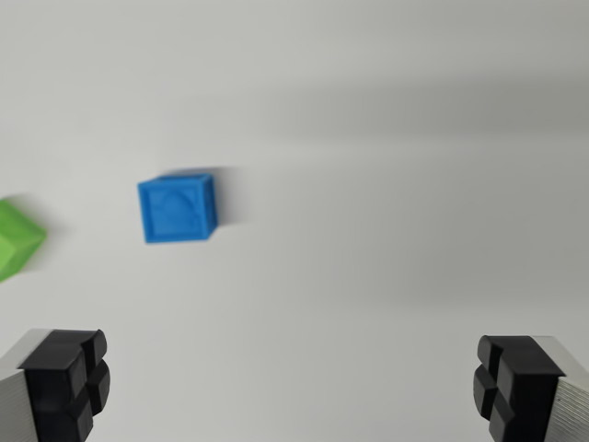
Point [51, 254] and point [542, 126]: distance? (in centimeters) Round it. around 48 centimeters
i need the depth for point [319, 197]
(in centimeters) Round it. around 45 centimeters
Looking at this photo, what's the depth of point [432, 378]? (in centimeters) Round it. around 48 centimeters
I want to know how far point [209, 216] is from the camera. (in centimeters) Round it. around 42 centimeters
